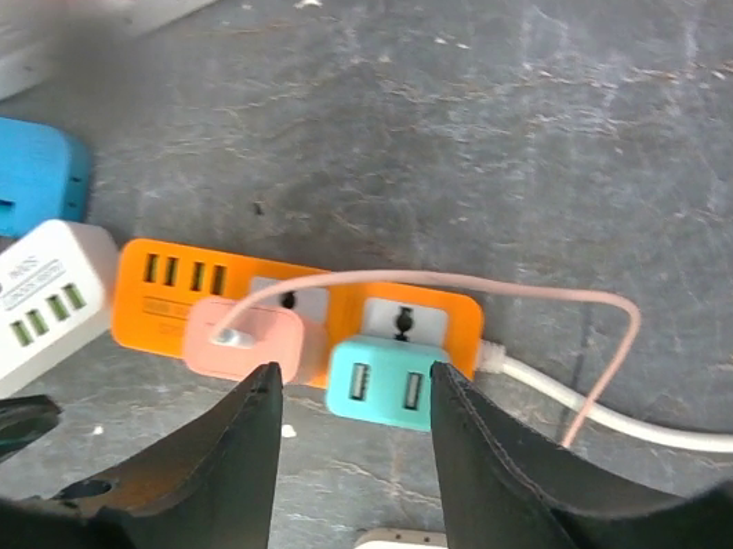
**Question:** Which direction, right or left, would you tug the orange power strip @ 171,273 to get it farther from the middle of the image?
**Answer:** Left.

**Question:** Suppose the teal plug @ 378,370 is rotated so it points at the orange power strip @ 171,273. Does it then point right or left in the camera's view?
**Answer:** Left.

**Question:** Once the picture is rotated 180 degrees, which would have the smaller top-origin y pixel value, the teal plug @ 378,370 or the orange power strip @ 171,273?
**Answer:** The teal plug.

